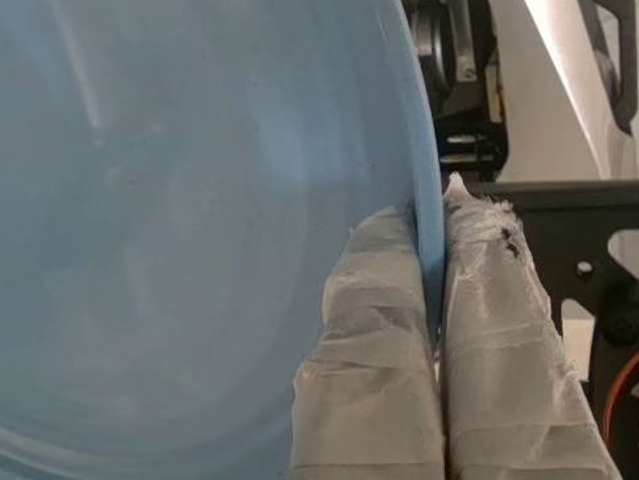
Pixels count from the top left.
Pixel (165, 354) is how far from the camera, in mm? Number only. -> 202
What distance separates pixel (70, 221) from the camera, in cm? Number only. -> 20.1
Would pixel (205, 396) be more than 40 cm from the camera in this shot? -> No
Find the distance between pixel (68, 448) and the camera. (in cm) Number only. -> 21.3
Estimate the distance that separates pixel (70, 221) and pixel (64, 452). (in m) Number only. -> 0.060
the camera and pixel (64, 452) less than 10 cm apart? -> No
